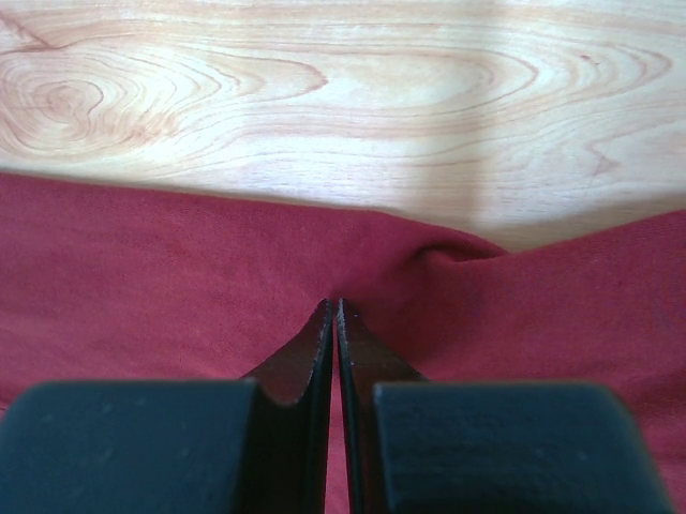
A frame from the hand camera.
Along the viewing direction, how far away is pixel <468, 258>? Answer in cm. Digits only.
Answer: 13.2
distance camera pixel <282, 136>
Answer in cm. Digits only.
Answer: 14.1
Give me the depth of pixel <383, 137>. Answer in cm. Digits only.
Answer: 13.2
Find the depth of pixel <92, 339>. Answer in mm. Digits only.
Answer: 183
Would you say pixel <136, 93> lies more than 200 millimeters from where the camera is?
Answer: No.
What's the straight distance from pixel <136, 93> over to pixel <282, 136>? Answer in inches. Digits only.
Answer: 2.3
